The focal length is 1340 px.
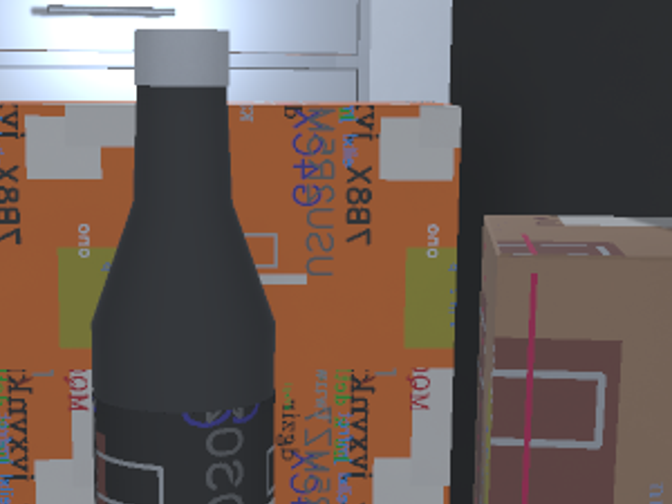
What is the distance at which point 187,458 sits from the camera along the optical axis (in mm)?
411

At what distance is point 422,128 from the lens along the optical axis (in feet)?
1.615

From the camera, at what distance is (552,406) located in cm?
30.3

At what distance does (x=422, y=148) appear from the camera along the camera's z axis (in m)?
0.493
